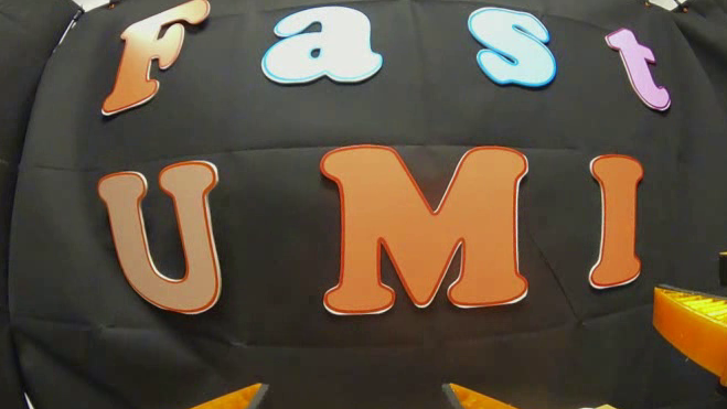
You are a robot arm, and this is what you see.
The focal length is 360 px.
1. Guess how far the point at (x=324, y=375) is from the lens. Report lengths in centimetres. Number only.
57.8
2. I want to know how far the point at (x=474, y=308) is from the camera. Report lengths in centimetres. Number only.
57.8
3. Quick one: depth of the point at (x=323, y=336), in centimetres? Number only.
57.8
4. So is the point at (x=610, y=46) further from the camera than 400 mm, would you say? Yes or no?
Yes.
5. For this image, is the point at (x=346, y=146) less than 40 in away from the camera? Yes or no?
Yes.
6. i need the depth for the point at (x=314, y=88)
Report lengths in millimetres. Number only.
571
